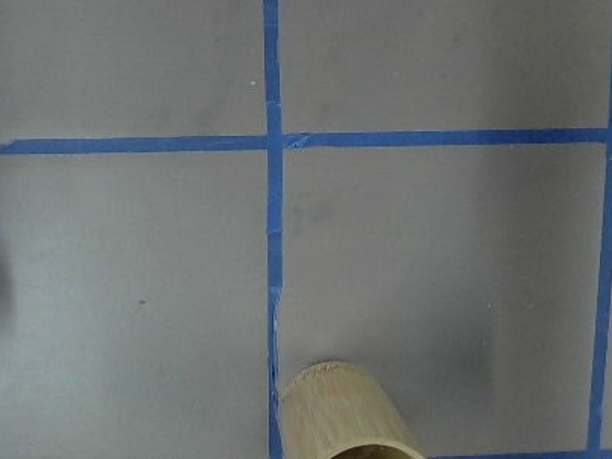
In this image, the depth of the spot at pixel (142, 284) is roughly 48.0 cm.
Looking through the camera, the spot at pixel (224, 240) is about 48.1 cm away.
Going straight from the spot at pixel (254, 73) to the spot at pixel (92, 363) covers 23.1 cm.
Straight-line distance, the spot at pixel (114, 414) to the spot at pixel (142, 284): 9.8 cm.
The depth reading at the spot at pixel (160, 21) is 45.5 cm.
